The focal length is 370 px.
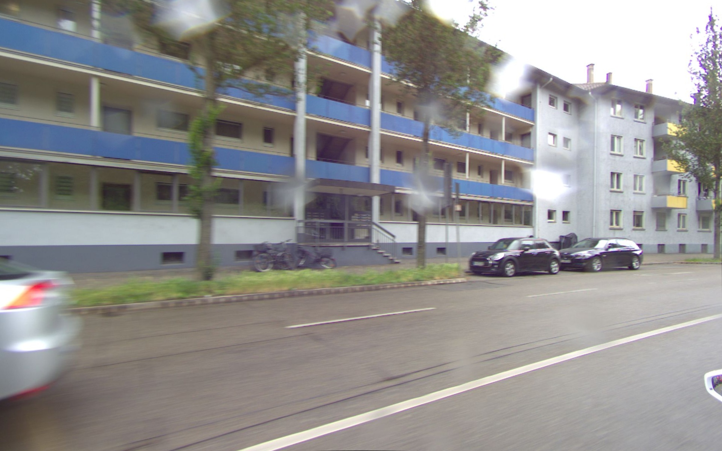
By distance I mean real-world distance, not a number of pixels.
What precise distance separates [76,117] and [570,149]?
3004 cm

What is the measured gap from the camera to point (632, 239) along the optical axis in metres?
28.8

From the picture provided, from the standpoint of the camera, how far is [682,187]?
31.4 meters

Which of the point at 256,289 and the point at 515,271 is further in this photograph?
the point at 515,271

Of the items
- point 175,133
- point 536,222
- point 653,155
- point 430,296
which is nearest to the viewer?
point 430,296

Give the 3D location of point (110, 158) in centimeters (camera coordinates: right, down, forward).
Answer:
(-786, -203, 1170)

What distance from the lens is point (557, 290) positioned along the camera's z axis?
951 cm

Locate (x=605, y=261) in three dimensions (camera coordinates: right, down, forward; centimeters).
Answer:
(1057, 151, 1596)

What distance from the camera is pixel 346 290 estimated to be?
980 cm

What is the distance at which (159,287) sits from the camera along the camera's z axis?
815 centimetres

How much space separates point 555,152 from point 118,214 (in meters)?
27.0

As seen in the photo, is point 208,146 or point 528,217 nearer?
point 208,146

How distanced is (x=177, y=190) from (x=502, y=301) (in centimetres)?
1247

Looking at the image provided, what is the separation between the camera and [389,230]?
18.2 meters

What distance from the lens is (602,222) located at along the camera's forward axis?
27.4 metres

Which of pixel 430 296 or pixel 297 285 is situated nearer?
pixel 430 296

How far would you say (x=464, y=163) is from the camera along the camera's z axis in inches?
845

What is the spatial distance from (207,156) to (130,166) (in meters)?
4.98

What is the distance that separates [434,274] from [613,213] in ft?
79.4

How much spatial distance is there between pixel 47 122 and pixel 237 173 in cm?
552

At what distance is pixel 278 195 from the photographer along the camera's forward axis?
1629cm

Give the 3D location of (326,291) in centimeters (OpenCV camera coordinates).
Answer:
(-88, 164, 952)

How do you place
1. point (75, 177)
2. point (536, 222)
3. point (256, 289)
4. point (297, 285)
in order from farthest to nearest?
point (536, 222) → point (75, 177) → point (297, 285) → point (256, 289)
